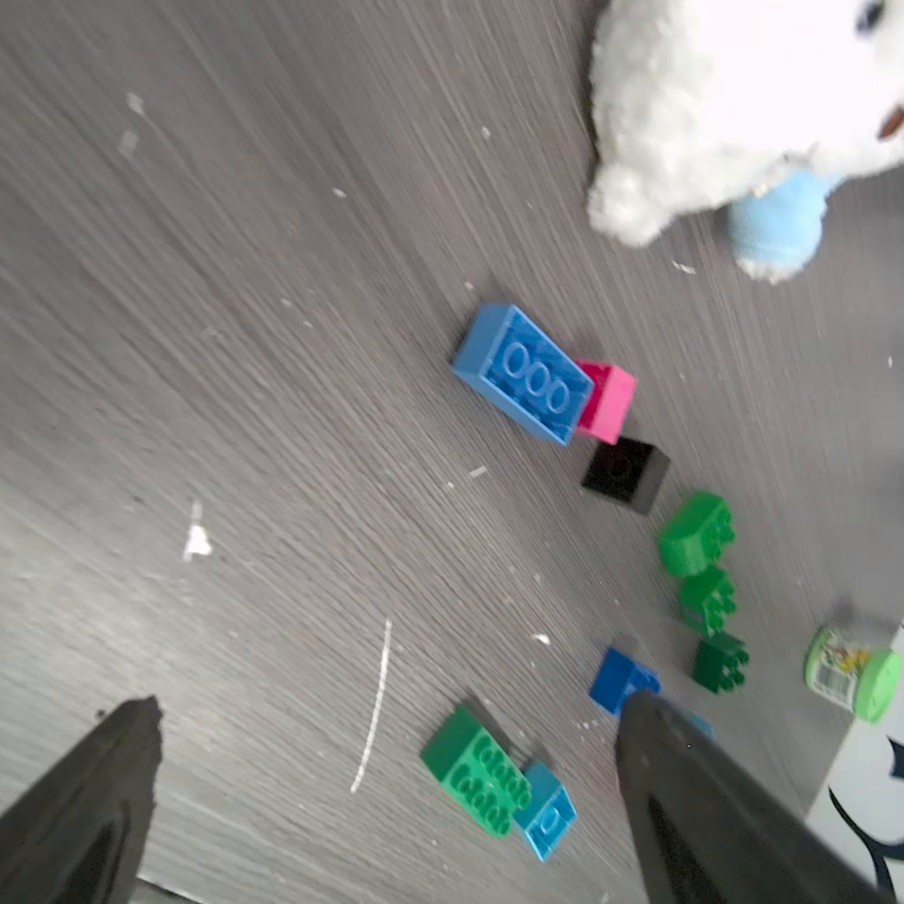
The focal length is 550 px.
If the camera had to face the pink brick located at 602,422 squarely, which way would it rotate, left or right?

right

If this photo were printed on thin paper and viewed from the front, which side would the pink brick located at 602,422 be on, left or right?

right

